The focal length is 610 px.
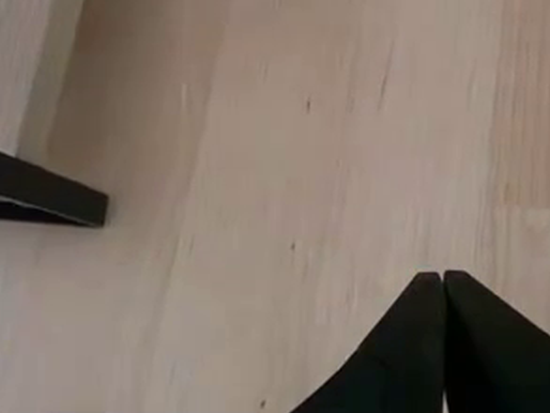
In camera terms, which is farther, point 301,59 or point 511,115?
point 301,59

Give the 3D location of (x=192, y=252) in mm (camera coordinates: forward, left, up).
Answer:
(204, 26, -15)

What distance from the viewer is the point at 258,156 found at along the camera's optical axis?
0.669ft

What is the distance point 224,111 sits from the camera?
21.0 centimetres

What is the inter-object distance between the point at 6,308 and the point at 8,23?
92mm

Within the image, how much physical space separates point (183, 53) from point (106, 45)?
29mm

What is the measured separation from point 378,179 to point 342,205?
14 millimetres

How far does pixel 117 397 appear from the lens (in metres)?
0.20

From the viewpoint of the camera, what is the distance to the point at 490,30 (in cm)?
19.3

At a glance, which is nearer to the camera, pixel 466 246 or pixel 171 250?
pixel 466 246

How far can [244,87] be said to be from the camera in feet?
0.69

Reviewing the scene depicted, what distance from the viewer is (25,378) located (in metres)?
0.21

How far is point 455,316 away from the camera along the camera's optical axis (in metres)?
0.08

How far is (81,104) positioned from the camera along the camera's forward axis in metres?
0.22

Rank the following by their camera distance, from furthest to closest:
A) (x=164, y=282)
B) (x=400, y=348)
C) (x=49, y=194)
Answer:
(x=164, y=282) → (x=49, y=194) → (x=400, y=348)

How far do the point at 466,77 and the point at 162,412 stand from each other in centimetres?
14.3

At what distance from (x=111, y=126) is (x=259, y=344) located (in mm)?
90

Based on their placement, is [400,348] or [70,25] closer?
[400,348]

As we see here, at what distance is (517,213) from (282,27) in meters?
0.10

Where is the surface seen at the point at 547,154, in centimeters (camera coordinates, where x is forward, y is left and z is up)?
(18.0, -8.6, 1.6)

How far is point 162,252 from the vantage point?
20.7 cm

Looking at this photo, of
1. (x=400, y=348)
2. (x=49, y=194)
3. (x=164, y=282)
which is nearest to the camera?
(x=400, y=348)

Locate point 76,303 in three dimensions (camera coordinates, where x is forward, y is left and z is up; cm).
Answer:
(21.0, 6.2, -3.1)
